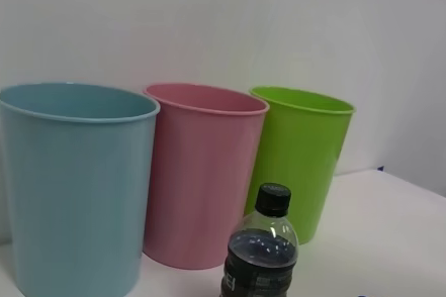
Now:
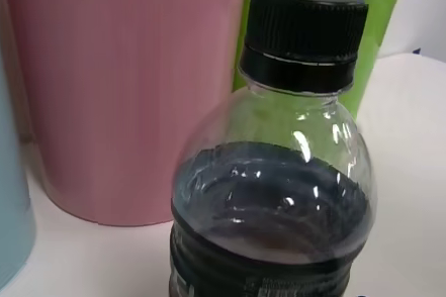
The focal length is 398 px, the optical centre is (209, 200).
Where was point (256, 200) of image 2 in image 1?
[257, 247]
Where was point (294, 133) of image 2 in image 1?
[270, 228]
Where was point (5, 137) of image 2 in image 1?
[145, 218]
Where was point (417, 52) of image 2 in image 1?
[380, 168]
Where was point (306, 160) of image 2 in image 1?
[274, 237]
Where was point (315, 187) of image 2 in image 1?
[276, 246]
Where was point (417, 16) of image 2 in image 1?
[378, 145]
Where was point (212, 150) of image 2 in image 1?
[244, 231]
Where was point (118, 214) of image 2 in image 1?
[184, 261]
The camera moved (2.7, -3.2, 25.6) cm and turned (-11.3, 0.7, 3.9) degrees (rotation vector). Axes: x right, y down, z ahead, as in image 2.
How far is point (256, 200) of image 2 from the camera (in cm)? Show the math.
Same point in image 1: (257, 247)
Lens distortion: small
With the camera's turn undone = (257, 247) rotated by (11.3, -0.7, -3.9) degrees = (252, 165)
Shift in y = 165 − 200 = -35 px
Pixels from centre = 165 − 200 = -35 px
Depth = (focal length × move down − pixels from centre × move ahead) ÷ shift = (398 × (-3.2) − (-35) × 25.6) ÷ (-35) = (-1273.6 − (-896)) ÷ (-35) = -377.6 ÷ (-35) = 10.8 cm
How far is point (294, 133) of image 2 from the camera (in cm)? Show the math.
Same point in image 1: (270, 228)
Lens distortion: small
With the camera's turn undone = (270, 228) rotated by (11.3, -0.7, -3.9) degrees = (264, 145)
Shift in x = 264 − 294 = -30 px
Pixels from centre = 264 − 209 = 55 px
Depth = (focal length × move right − pixels from centre × move ahead) ÷ shift = (398 × 2.7 − 55 × 25.6) ÷ (-30) = (1074.6 − 1408) ÷ (-30) = -333.4 ÷ (-30) = 11.1 cm
